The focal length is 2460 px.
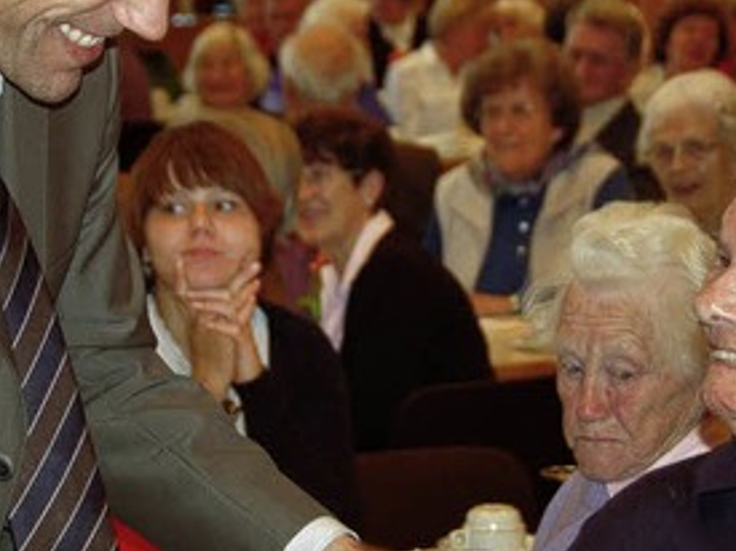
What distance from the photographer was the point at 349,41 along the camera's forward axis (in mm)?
10625

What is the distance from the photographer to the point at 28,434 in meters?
2.47

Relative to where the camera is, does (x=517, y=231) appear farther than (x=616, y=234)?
Yes

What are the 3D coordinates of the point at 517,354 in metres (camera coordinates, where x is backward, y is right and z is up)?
(-6.69, 0.41, -0.21)

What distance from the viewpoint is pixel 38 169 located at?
256 centimetres

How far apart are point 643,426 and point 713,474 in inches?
42.1

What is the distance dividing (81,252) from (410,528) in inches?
81.4

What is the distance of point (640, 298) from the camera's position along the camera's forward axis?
3680 mm

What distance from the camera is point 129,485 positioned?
271cm

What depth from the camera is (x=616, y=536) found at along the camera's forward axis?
2.61 metres

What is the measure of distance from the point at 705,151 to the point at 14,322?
5.20 meters

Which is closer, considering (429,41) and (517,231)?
(517,231)

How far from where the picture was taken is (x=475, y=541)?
4.25 m

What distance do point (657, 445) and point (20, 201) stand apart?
4.72 feet

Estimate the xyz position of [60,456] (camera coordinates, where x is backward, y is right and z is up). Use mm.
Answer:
(-2510, -315, -185)

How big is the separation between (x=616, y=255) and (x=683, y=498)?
1070mm

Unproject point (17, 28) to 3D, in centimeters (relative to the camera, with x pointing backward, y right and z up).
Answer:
(-225, -32, 23)

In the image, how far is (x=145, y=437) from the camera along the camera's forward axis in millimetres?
2678

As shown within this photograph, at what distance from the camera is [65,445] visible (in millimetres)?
2514

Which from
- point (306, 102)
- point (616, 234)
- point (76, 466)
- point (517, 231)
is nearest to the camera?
point (76, 466)

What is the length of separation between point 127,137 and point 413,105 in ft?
11.3

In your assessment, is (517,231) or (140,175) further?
(517,231)

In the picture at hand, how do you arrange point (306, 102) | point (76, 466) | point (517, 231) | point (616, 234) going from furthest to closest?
1. point (306, 102)
2. point (517, 231)
3. point (616, 234)
4. point (76, 466)
